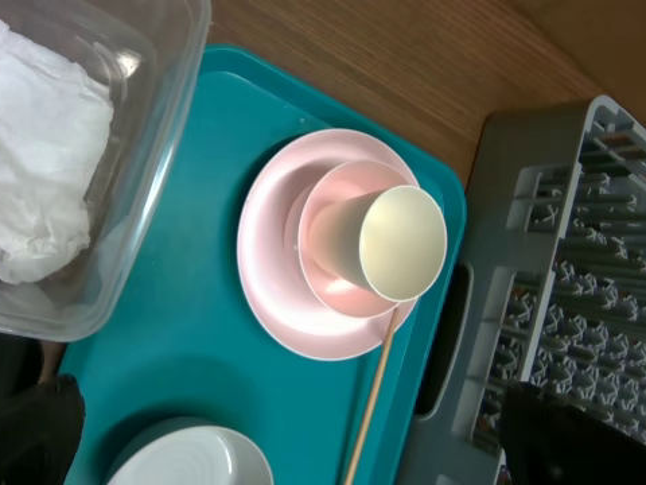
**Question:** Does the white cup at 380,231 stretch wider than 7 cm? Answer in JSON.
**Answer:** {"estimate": true}

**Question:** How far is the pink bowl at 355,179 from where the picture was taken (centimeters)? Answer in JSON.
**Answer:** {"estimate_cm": 33}

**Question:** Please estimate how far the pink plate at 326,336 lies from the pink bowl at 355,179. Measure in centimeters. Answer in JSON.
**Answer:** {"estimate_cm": 13}

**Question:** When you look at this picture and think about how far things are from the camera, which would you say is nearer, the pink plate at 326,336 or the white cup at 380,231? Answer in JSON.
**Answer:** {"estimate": "white cup"}

